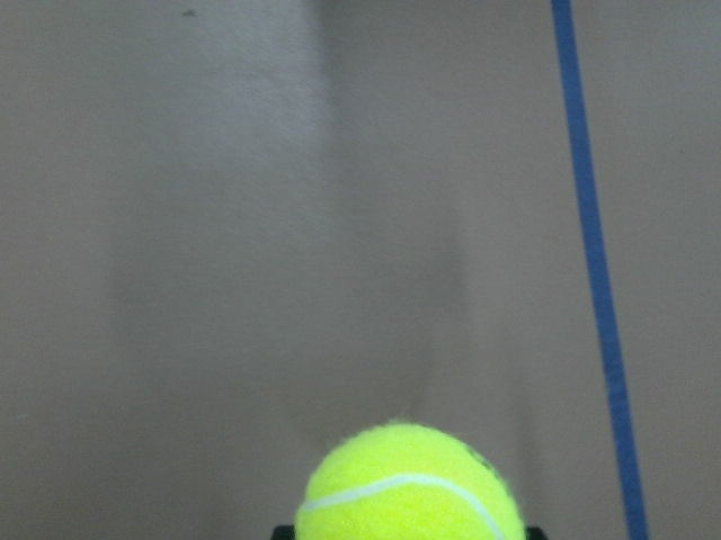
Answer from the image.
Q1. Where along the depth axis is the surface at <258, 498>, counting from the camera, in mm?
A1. 214

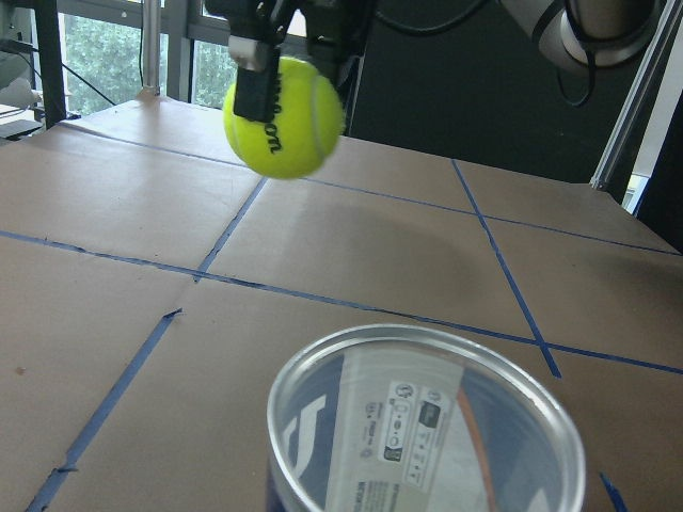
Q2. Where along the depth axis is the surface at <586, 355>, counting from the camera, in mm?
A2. 565

